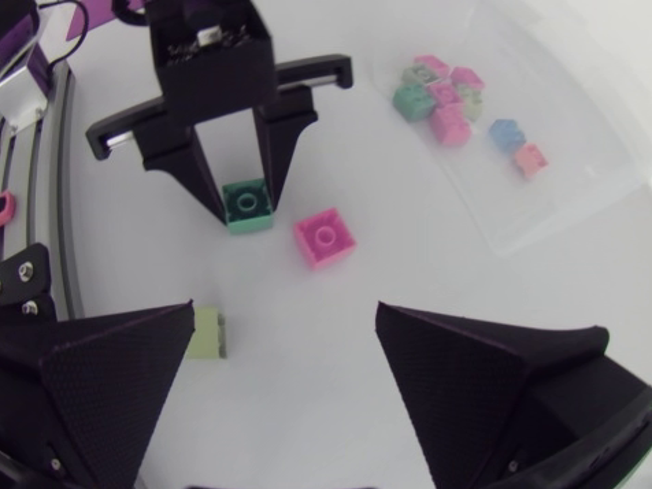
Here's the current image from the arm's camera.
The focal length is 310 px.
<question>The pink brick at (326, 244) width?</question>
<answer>About 35 millimetres</answer>
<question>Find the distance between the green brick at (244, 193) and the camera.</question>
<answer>About 222 millimetres</answer>
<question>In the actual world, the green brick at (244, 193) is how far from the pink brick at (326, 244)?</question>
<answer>About 69 millimetres</answer>
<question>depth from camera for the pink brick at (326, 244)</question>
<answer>About 203 millimetres</answer>
